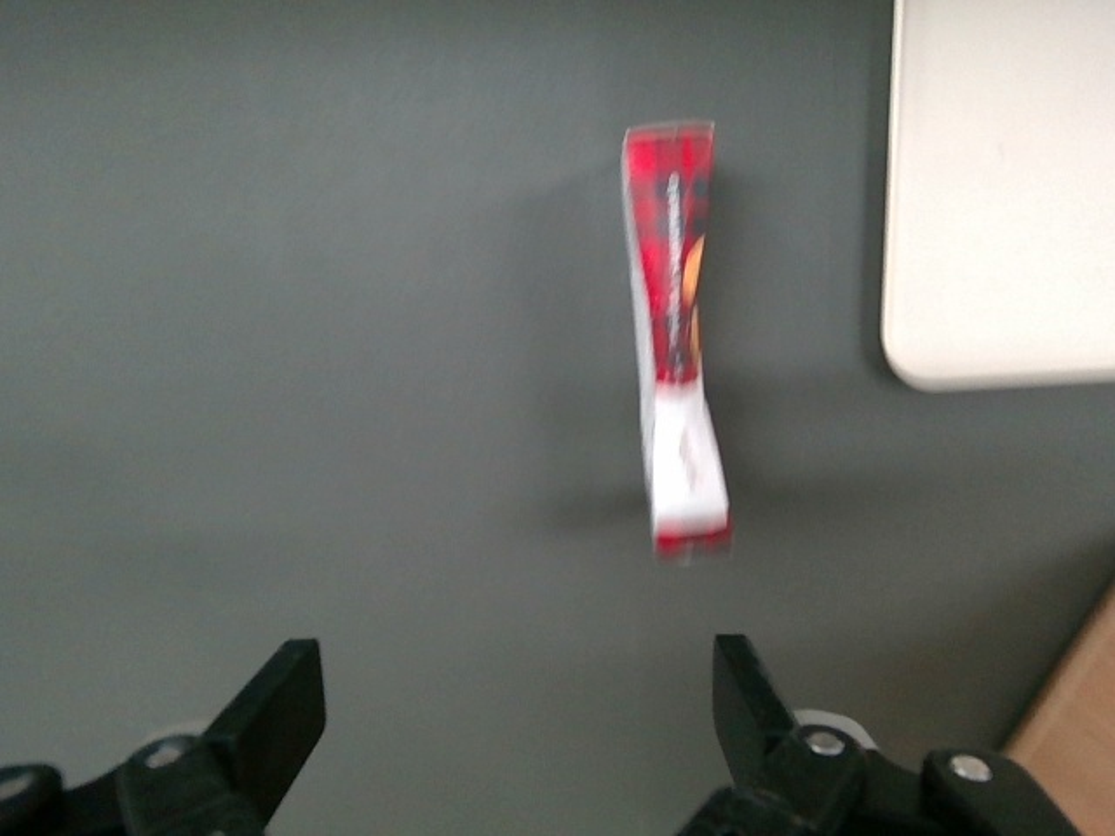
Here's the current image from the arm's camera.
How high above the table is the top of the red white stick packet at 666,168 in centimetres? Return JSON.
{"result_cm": 10}
